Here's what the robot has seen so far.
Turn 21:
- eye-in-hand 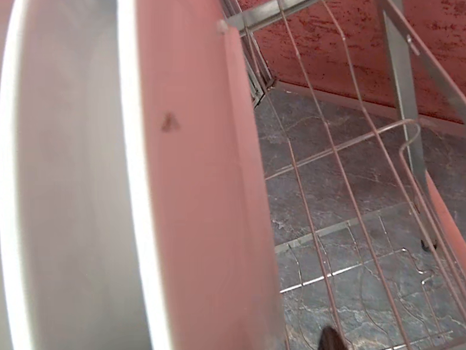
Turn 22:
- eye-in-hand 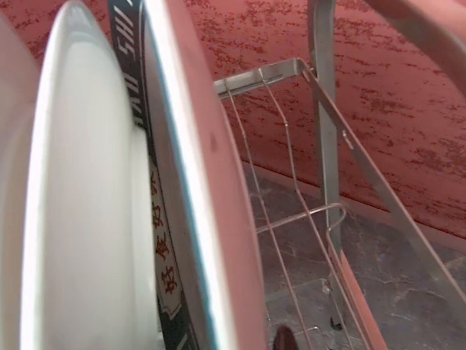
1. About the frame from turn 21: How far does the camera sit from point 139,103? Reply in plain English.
About 65 millimeters.
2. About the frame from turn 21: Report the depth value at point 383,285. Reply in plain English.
It's 429 millimeters away.
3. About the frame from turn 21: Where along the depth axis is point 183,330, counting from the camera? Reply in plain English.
68 millimeters, roughly.
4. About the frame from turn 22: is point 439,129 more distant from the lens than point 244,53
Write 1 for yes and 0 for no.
0
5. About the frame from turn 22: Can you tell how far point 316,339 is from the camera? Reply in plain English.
That's 469 millimeters.
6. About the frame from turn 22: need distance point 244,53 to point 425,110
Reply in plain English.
236 millimeters or so.
